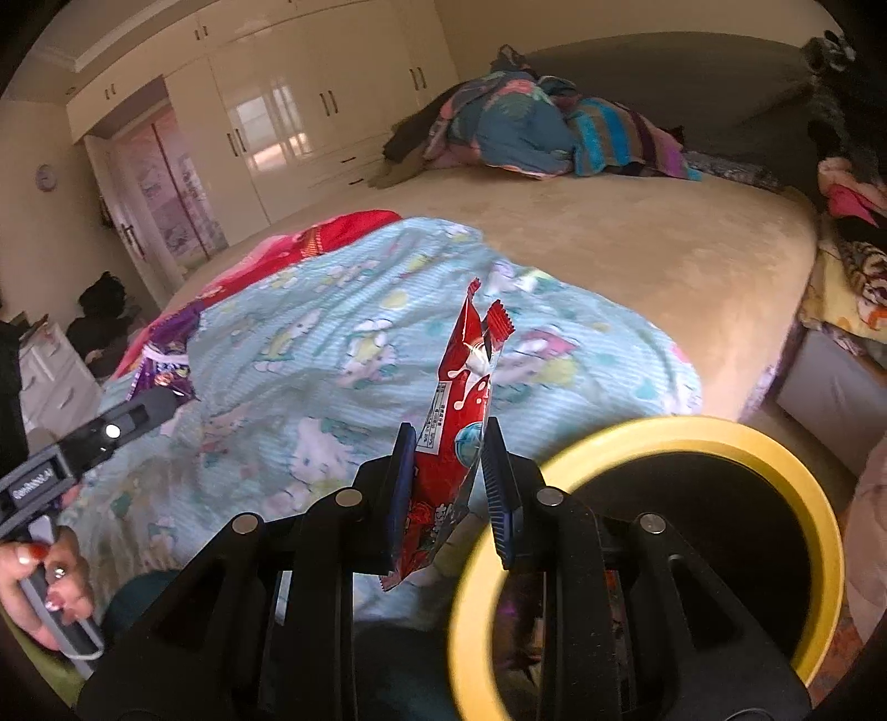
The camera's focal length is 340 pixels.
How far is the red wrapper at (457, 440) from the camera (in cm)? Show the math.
Actual size ≈ 2.1 cm
Opposite edges: (421, 431), (480, 447)
Size in the image = √((480 − 421)² + (447 − 431)²) = 61 px
Distance from the camera = focal length × actual size ÷ size in the image = 340 × 2.1 ÷ 61 = 11.7 cm
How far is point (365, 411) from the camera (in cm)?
31.9
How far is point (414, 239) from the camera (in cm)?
61.5
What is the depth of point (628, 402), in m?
0.269
